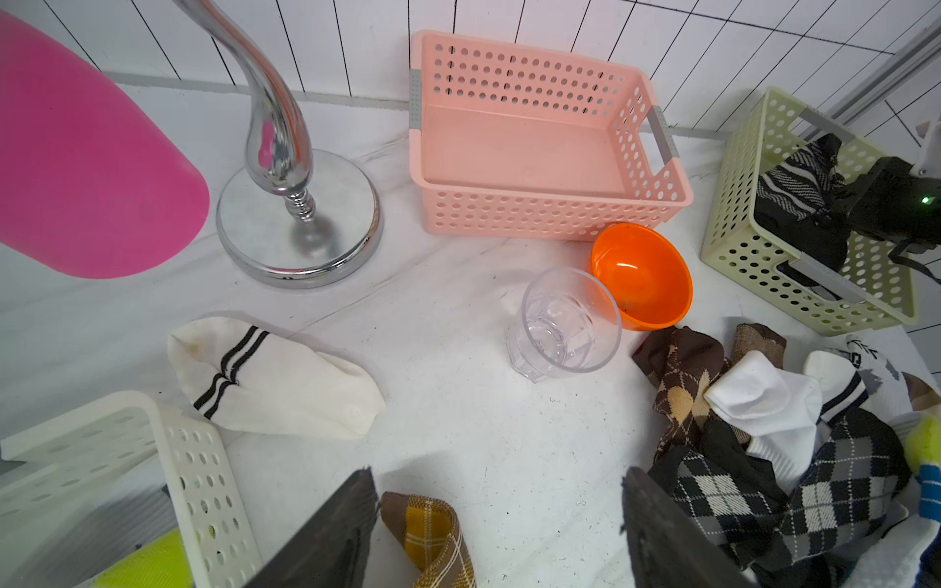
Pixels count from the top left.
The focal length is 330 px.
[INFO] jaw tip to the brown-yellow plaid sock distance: 17.7 cm
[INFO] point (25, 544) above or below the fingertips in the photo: below
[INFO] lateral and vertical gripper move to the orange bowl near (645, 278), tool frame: right by 17.7 cm; down by 6.3 cm
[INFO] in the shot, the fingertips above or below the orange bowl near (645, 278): below
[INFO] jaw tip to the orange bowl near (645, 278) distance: 33.3 cm
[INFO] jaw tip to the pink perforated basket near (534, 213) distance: 27.7 cm
